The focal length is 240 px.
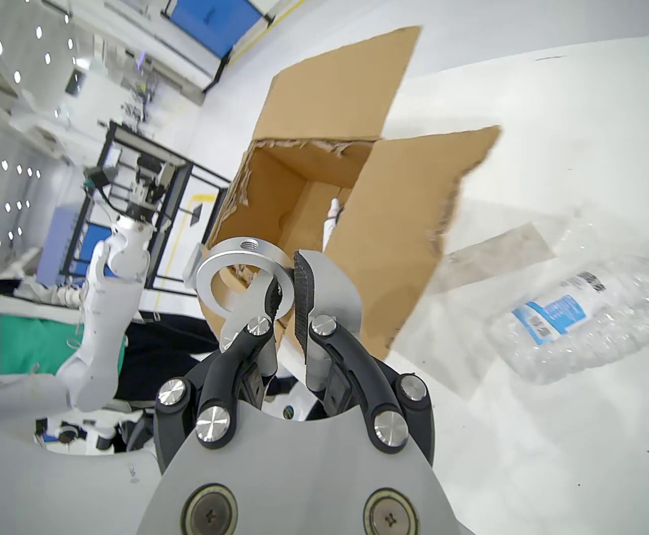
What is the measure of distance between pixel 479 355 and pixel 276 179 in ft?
1.550

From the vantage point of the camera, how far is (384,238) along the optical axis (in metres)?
0.206

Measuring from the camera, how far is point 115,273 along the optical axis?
0.519 m

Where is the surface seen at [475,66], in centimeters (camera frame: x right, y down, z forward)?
(26.2, -30.7, 35.7)

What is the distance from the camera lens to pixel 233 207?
1.598ft

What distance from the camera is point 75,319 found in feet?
2.293

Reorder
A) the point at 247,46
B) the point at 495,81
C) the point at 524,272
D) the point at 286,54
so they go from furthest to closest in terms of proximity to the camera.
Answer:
the point at 247,46 → the point at 286,54 → the point at 495,81 → the point at 524,272

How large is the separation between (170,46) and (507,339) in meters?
5.392

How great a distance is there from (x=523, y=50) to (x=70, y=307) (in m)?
2.023

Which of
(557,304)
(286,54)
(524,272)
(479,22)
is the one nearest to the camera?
(557,304)

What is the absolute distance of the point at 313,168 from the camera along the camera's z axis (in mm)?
465

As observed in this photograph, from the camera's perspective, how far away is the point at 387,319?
0.595ft

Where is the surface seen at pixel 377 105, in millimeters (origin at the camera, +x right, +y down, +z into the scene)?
(69, -162, 252)

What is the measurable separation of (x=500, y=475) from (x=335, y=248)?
11.77 inches

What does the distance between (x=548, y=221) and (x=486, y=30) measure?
1.499 meters

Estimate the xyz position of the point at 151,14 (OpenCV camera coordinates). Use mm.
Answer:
(-2404, -3665, 3309)

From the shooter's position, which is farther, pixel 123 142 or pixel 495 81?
pixel 123 142

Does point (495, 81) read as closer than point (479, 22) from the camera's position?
Yes

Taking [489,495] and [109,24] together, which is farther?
[109,24]

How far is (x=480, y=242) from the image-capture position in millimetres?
301

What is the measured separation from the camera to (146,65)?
12.562 feet

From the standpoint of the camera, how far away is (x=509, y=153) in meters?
0.301

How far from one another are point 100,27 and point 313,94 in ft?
17.206
